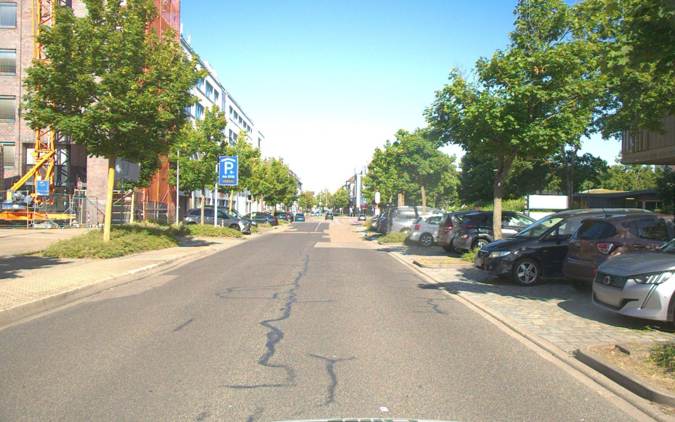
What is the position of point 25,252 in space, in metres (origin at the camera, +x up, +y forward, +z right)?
(-1.28, 17.02, -9.53)

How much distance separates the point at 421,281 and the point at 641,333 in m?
6.20

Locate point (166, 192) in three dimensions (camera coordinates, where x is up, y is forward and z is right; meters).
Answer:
(1.28, 50.14, -15.59)

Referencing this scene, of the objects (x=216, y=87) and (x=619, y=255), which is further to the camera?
(x=216, y=87)

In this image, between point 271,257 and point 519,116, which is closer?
point 519,116

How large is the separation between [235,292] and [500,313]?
4.82 m

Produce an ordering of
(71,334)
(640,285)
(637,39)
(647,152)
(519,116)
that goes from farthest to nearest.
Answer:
(647,152) > (519,116) > (640,285) > (71,334) > (637,39)

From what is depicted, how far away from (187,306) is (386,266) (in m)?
8.32

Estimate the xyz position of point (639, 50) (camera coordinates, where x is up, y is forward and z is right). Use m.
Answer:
(1.74, 6.61, 3.45)

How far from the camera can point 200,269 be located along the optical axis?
15.1 meters

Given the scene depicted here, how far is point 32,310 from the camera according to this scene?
844 cm

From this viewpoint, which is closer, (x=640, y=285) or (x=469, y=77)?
(x=640, y=285)

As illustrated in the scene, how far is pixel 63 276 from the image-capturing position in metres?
11.8

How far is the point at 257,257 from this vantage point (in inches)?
738

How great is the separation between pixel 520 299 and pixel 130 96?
11644 mm

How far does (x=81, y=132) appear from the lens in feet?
54.0

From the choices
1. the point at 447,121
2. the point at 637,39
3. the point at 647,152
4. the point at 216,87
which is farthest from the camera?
the point at 216,87

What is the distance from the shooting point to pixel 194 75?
1812cm

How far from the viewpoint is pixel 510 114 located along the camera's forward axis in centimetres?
1534

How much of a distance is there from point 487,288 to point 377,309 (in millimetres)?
3543

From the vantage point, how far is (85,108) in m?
18.0

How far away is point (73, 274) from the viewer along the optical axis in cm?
1223

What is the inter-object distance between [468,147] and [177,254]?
9697 millimetres
